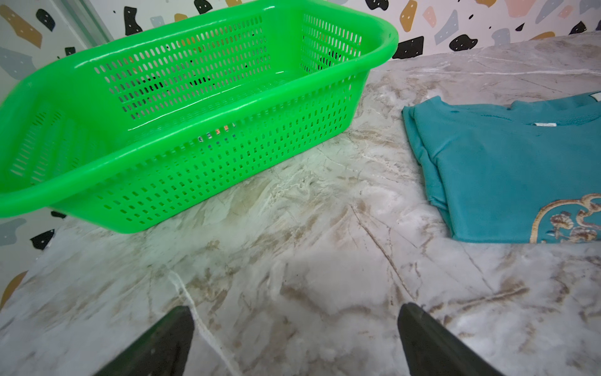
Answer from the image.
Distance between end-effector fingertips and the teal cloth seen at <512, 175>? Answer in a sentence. From the end effector fingertips to the teal cloth seen at <512, 175> it is 221 mm.
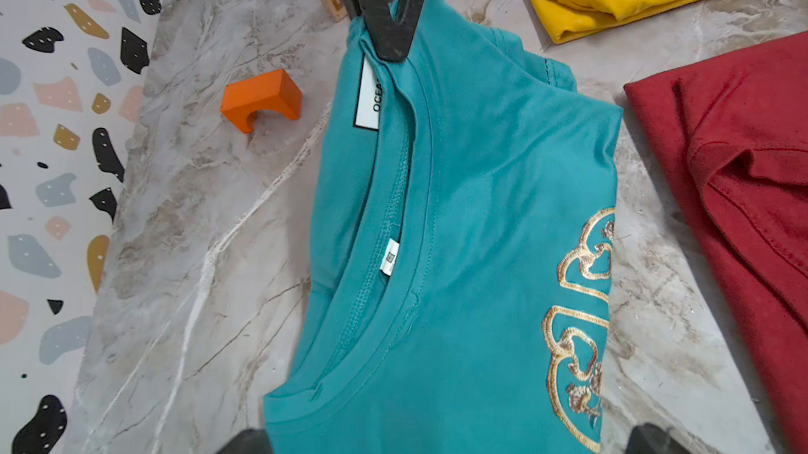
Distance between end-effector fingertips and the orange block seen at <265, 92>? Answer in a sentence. From the end effector fingertips to the orange block seen at <265, 92> it is 313 mm.
